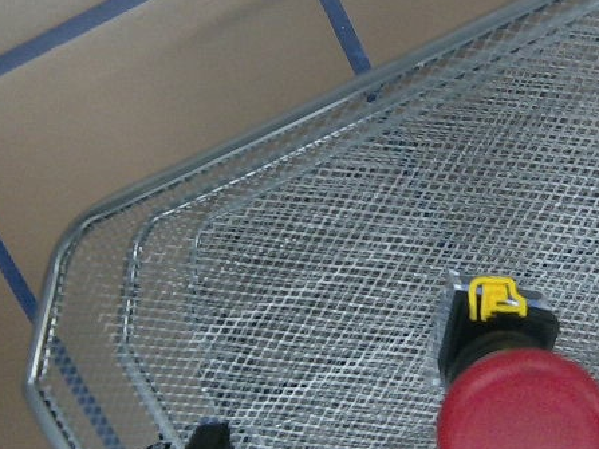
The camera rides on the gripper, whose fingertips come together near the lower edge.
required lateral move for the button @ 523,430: Right.
